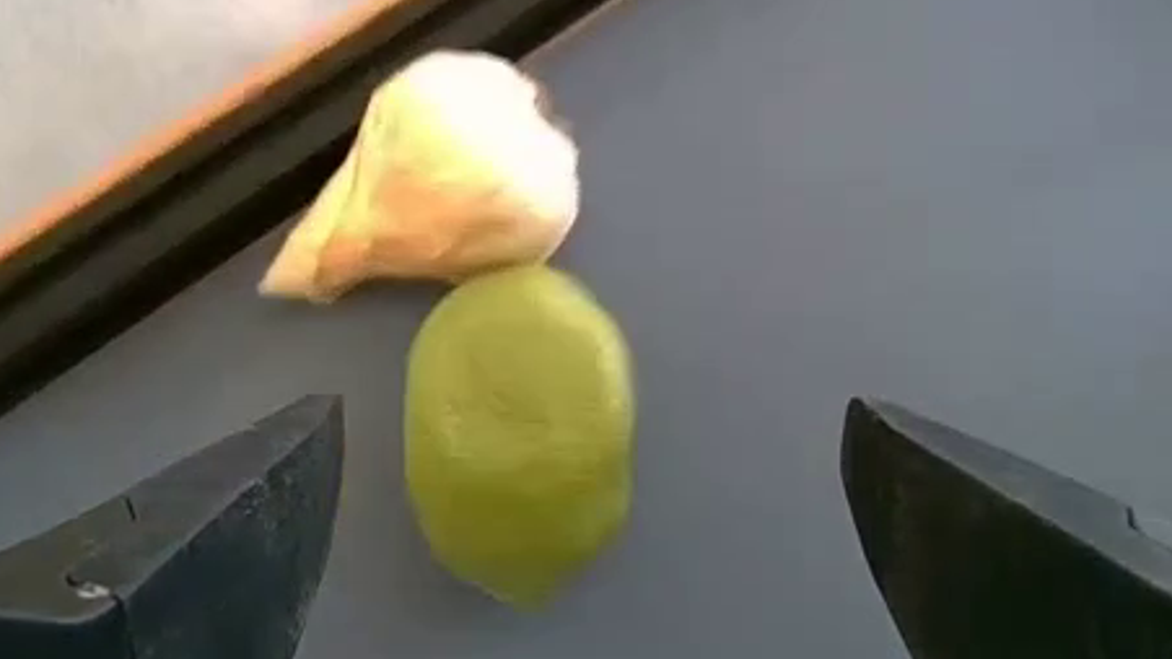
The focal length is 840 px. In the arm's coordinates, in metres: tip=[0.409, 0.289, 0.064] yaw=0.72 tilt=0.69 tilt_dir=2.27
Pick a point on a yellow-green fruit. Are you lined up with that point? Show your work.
Yellow-green fruit: at (522, 374)
Where the gripper would land if lowered straight down: (581, 463)
Error right in the picture ~ -0.009 m
Error up in the picture ~ 0.015 m
Picture right, in the arm's axes = (cos(yaw), sin(yaw)) = (cos(0.72), sin(0.72)) = (0.752, 0.659)
Picture up, in the arm's axes = (-sin(yaw), cos(yaw)) = (-0.659, 0.752)
Move = error right * picture right + error up * picture up = -0.009 * (0.752, 0.659) + 0.015 * (-0.659, 0.752) = (-0.017, 0.005) m
New position = tip + move = (0.409, 0.289) + (-0.017, 0.005) = (0.392, 0.294) m
Distance to move = sqrt((-0.017)**2 + 0.005**2) = 0.018 m
Lined up (within 0.02 m)? 0.018 < 0.02, so yes
